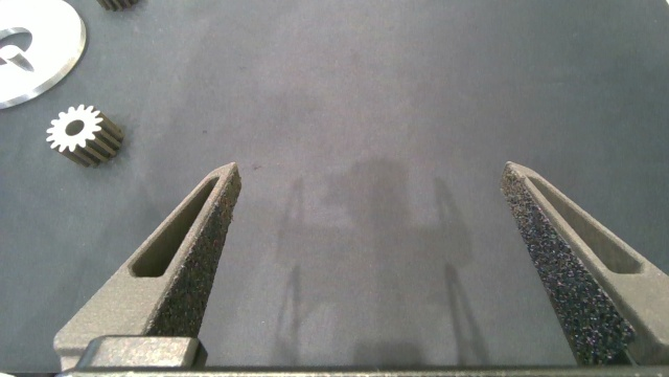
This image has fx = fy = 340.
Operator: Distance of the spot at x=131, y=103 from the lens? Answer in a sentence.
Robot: The camera sees the spot at x=131, y=103 at a depth of 29.4 cm.
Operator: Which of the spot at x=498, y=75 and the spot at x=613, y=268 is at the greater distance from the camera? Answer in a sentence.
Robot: Out of the spot at x=498, y=75 and the spot at x=613, y=268, the one further from the camera is the spot at x=498, y=75.
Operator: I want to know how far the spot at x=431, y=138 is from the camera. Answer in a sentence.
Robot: The camera sees the spot at x=431, y=138 at a depth of 26.3 cm.
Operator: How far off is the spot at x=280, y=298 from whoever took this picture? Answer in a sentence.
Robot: Relative to the camera, the spot at x=280, y=298 sits at a depth of 22.3 cm.
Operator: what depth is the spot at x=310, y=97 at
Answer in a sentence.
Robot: The camera sees the spot at x=310, y=97 at a depth of 28.4 cm.
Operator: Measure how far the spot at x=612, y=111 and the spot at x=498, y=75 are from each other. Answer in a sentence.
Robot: The actual distance between the spot at x=612, y=111 and the spot at x=498, y=75 is close to 9.0 cm.
